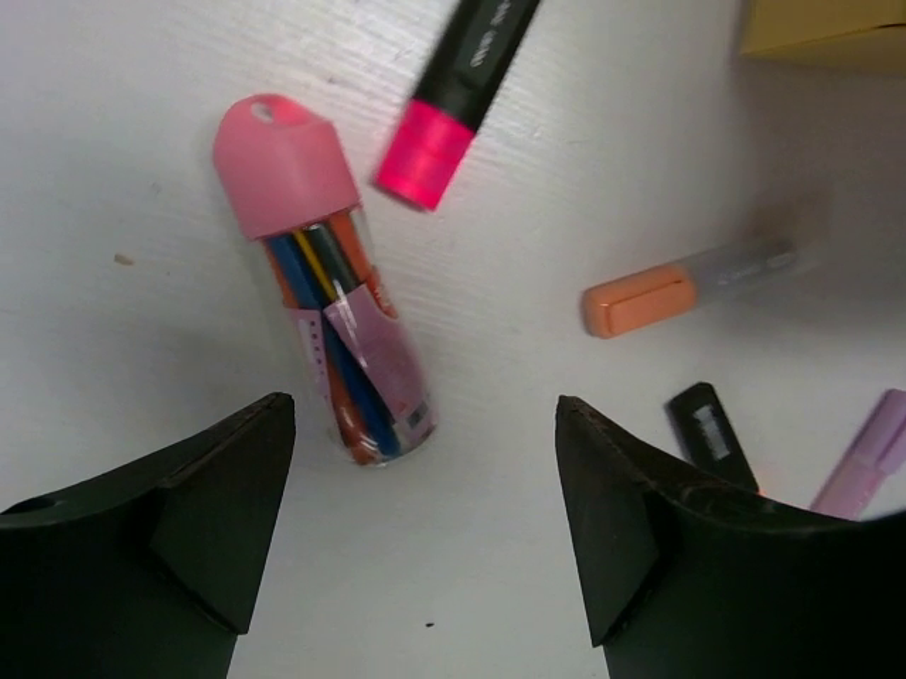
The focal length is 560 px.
I'm curious how wide the pink cap near x=281, y=166 is.
a) 0.5 in
b) 0.2 in
c) 0.8 in
d) 1.6 in

d) 1.6 in

Depth reading at the pink cap near x=281, y=166?
a) 6.7 in
b) 3.7 in

a) 6.7 in

